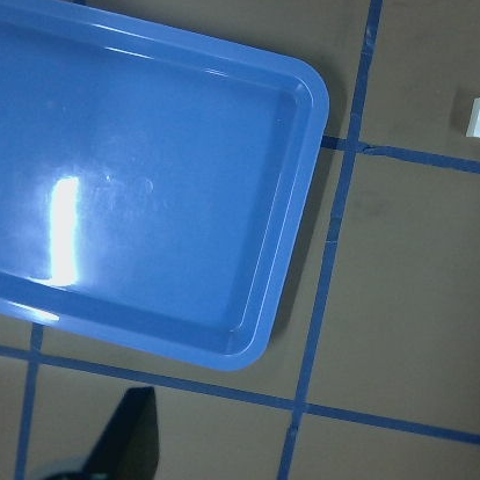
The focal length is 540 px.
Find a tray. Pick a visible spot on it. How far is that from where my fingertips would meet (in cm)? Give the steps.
Where the fingertips would meet: pixel (316, 395), depth ≈ 16.0 cm
Tray: pixel (110, 166), depth ≈ 46.9 cm
Ahead = object depth − fingertip depth = 46.9 − 16.0 = 30.9 cm
Right of the fingertips ≈ -15.7 cm
Down from the fingertips ≈ -8.8 cm
Total distance = √(ahead² + right² + down²) = √(30.9² + (-15.7)² + (-8.8)²) = 35.8 cm
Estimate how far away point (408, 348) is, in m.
0.483
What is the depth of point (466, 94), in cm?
45.2
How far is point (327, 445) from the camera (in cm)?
49.8
